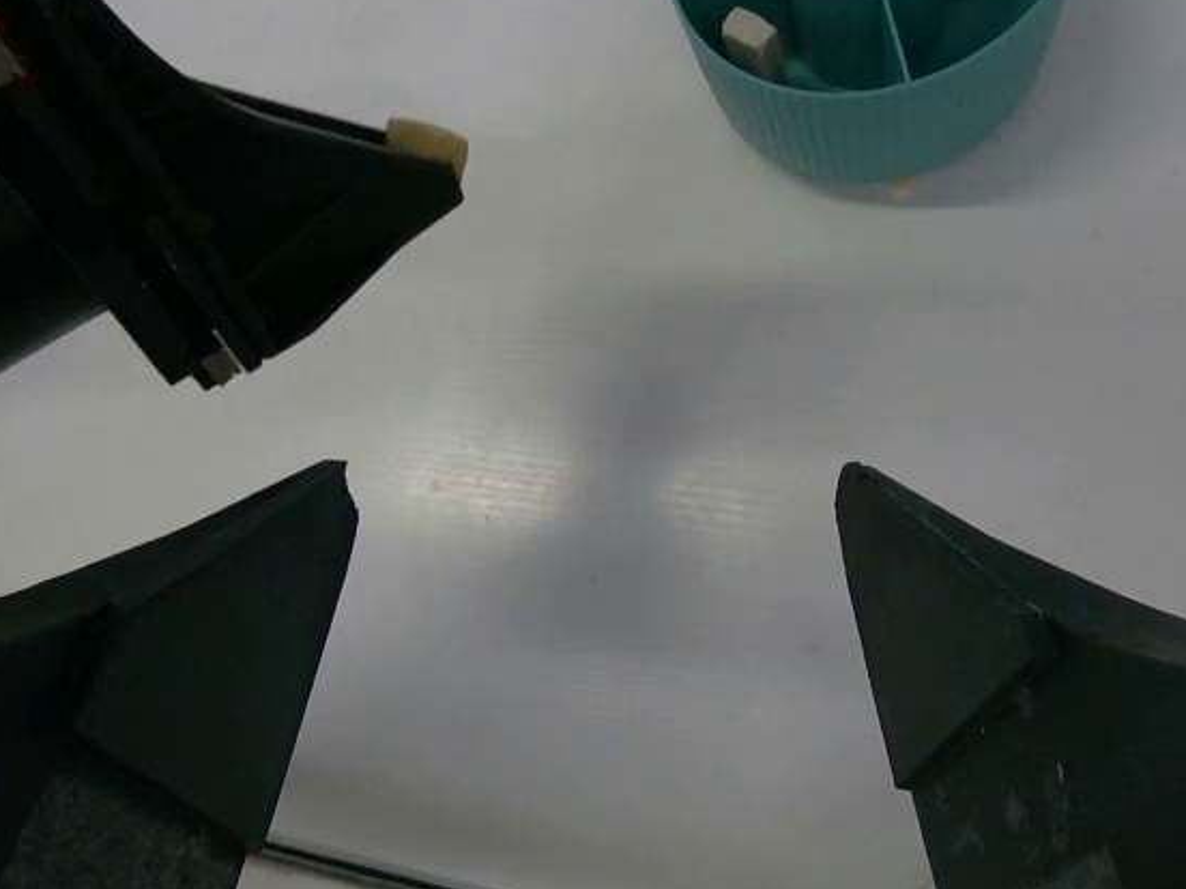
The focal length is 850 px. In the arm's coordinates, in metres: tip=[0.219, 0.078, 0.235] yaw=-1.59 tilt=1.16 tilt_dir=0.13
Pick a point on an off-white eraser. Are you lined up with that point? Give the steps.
Off-white eraser: pixel (750, 39)
Where the gripper would land if it went straight down: (790, 552)
Offset right in the image ~ 0.007 m (measured in the arm's xy plane; from this camera angle, the point appears left of the landing spot)
Offset up in the image ~ 0.188 m
Image right, in the arm's axes = (cos(yaw), sin(yaw)) = (cos(-1.59), sin(-1.59)) = (-0.019, -1.000)
Image up, in the arm's axes = (-sin(yaw), cos(yaw)) = (1.000, -0.019)
Move = offset right * image right + offset up * image up = 0.007 * (-0.019, -1.000) + 0.188 * (1.000, -0.019) = (0.188, -0.011) m
Goal = tip + move = (0.219, 0.078) + (0.188, -0.011) = (0.407, 0.067) m
Length of the move = sqrt(0.188**2 + (-0.011)**2) = 0.188 m
Lined up (within 0.02 m)? 0.188 >= 0.02, so no
